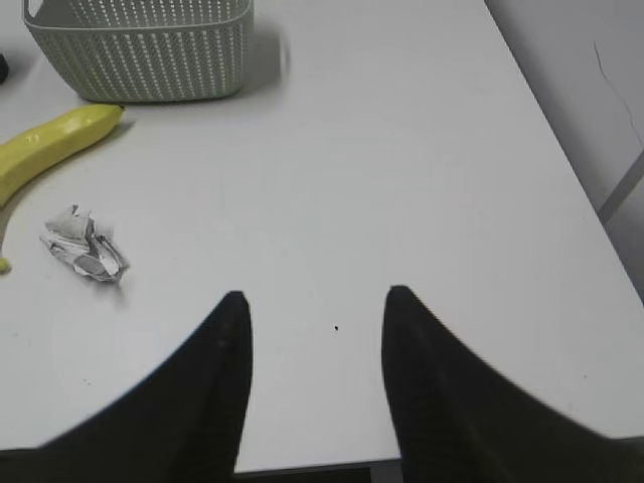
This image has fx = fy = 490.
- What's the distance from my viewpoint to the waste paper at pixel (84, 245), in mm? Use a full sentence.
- From the viewpoint of this photo, the waste paper at pixel (84, 245) is 399 millimeters away.
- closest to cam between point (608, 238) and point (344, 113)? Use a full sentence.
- Comparing point (608, 238) with point (344, 113), the nearer to the camera is point (608, 238).
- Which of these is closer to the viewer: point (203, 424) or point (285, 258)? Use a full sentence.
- From the camera's viewpoint, the closer of point (203, 424) and point (285, 258) is point (203, 424).
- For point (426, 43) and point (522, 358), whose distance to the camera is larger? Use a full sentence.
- Looking at point (426, 43) and point (522, 358), the one further back is point (426, 43).
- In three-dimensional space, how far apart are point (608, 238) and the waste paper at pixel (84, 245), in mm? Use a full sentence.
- The straight-line distance between point (608, 238) and the waste paper at pixel (84, 245) is 429 millimeters.
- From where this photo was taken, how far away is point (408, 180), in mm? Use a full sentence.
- Looking through the camera, point (408, 180) is about 448 millimeters away.
